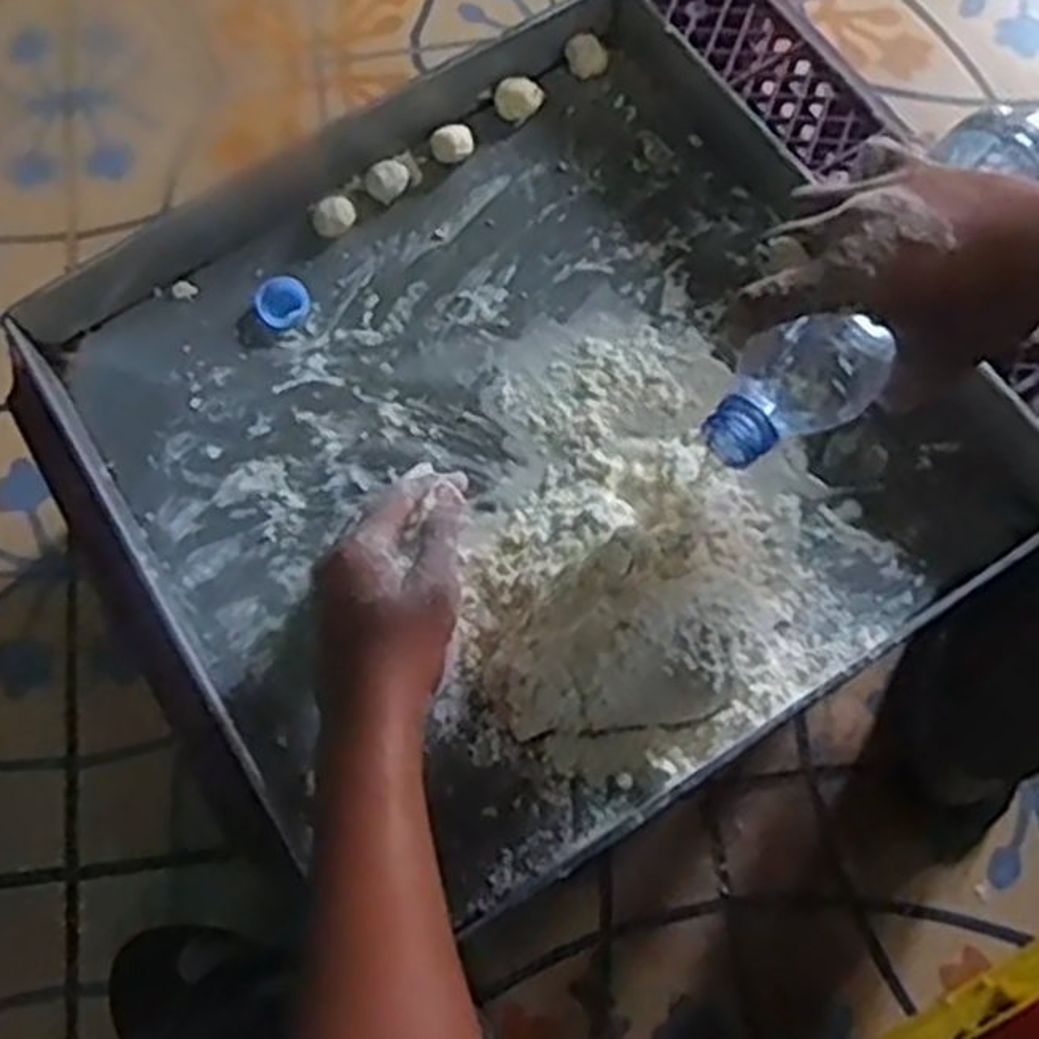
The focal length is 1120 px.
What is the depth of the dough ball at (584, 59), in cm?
76.5
